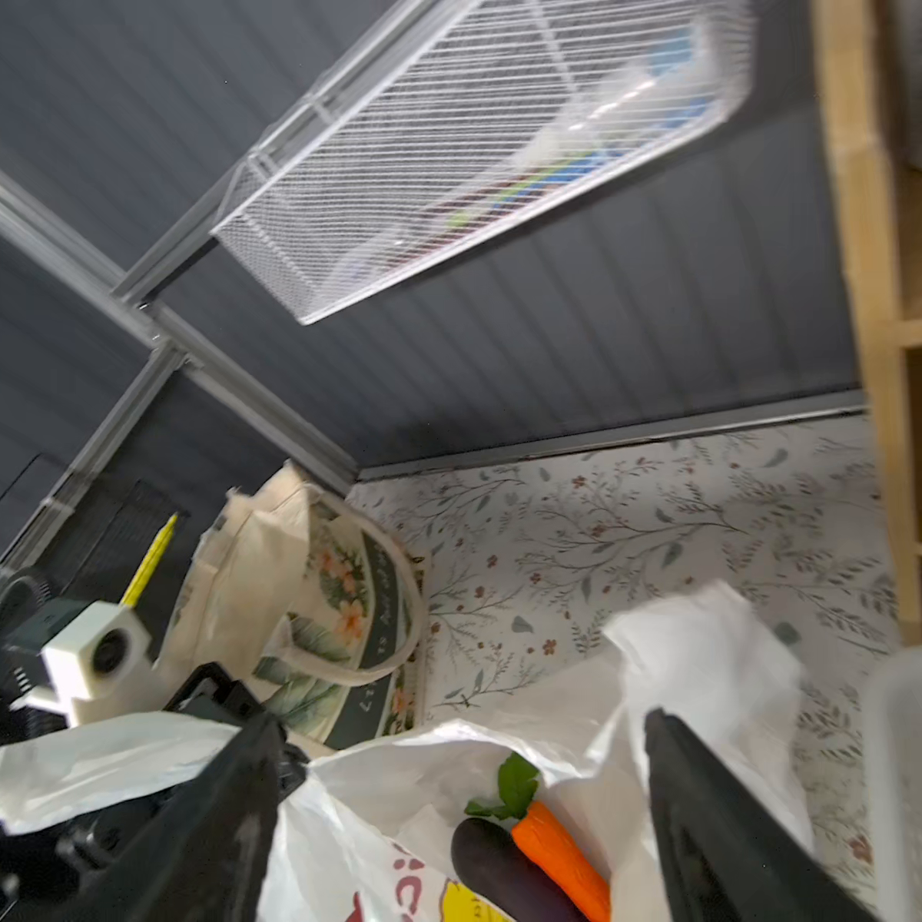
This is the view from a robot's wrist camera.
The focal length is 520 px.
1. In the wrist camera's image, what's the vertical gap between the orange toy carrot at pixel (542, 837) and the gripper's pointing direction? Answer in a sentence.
Seen from the wrist camera, the orange toy carrot at pixel (542, 837) sits off the gripper axis vertically, at 13.6 inches down.
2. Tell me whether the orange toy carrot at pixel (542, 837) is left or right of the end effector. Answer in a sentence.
Aligning the TCP with the orange toy carrot at pixel (542, 837) requires a shift to the right.
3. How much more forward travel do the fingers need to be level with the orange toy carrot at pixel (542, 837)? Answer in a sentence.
Along the tool axis, the orange toy carrot at pixel (542, 837) sits beyond the tool tip by 6.7 inches.
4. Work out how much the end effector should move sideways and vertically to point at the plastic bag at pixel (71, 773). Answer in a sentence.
To face the plastic bag at pixel (71, 773) head-on, the hand should translate 5.7 inches left and 3.9 inches down.
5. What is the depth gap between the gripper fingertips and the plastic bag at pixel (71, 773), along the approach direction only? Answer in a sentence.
In the pointing direction, the distance still to close between the jaws and the plastic bag at pixel (71, 773) is 2.4 inches.
